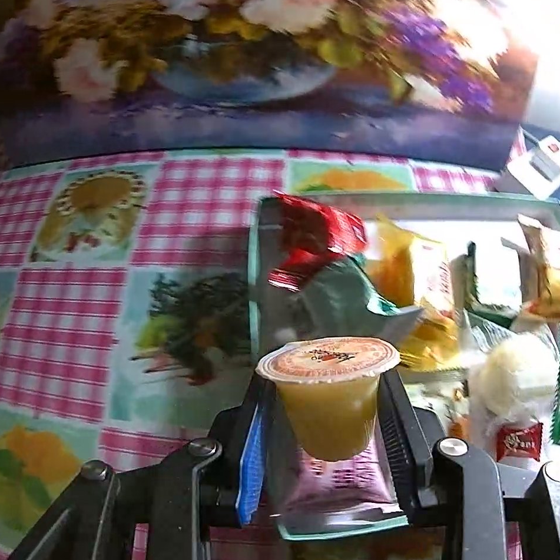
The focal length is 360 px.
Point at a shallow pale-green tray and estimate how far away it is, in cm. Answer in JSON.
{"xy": [256, 260], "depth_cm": 24.0}
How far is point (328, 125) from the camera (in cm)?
31.6
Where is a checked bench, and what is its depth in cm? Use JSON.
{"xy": [47, 307], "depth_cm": 23.5}
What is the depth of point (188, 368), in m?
0.227
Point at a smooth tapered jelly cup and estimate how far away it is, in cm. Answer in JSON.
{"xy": [328, 401], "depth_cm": 10.3}
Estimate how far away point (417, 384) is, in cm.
21.6
